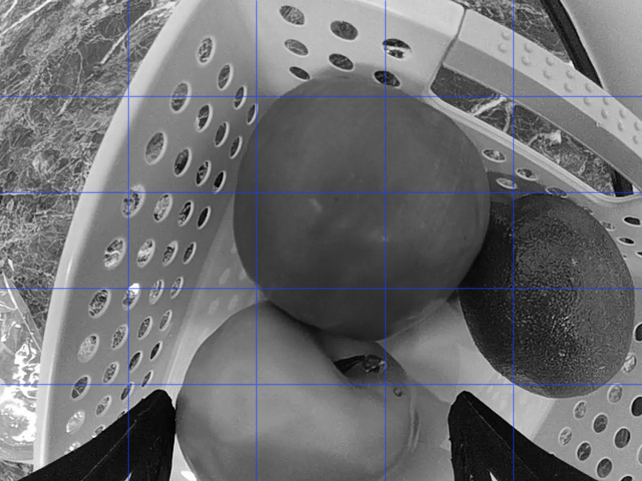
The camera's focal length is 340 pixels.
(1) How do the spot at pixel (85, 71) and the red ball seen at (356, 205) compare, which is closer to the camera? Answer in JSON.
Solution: {"answer": "red ball seen at (356, 205)"}
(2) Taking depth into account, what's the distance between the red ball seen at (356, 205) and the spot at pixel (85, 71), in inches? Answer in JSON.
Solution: {"answer_in": 7.5}
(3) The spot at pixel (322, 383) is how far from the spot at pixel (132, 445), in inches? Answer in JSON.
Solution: {"answer_in": 2.0}
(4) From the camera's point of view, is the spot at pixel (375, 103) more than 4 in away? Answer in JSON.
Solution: {"answer": false}
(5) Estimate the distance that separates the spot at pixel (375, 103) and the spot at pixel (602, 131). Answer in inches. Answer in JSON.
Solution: {"answer_in": 2.4}
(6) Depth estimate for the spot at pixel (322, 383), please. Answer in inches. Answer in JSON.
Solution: {"answer_in": 3.2}
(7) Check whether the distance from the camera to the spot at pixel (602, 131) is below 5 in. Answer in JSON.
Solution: {"answer": true}
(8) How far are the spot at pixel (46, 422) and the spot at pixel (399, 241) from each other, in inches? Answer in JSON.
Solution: {"answer_in": 4.3}
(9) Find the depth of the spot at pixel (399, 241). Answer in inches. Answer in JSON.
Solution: {"answer_in": 2.9}
